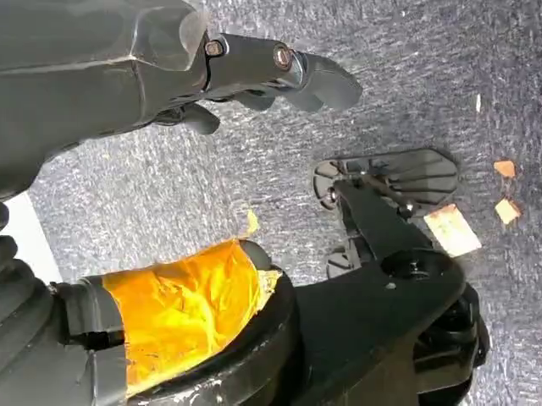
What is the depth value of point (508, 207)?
533 mm
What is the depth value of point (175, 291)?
151 mm
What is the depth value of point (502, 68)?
481 mm
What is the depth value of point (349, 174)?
606 mm
